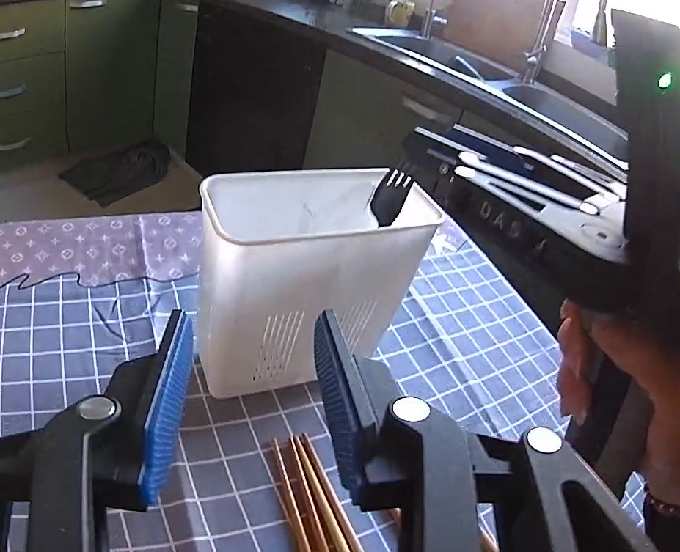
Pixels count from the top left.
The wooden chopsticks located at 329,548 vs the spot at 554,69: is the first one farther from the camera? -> no
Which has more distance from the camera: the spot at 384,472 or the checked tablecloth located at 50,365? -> The farther one is the checked tablecloth located at 50,365.
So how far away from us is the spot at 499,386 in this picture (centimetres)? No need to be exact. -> It's roughly 40 cm from the lens.
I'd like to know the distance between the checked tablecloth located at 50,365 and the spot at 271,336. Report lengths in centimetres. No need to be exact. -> It's about 18 cm.
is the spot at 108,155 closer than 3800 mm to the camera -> yes
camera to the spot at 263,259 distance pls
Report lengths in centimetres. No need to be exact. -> It's 23 cm away.
